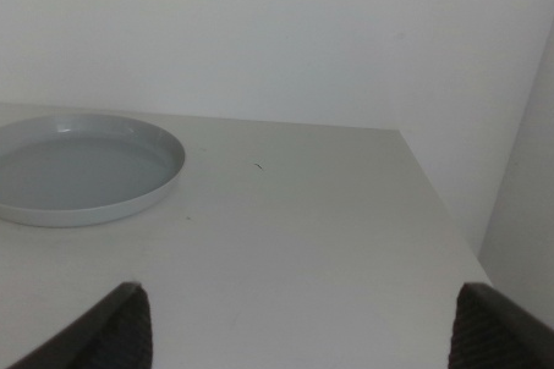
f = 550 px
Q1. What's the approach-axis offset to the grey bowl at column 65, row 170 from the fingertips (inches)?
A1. About 14.3 inches.

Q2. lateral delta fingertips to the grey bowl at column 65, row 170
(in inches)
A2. Best guess: 7.8 inches left.

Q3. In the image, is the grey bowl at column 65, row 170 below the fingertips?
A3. No.

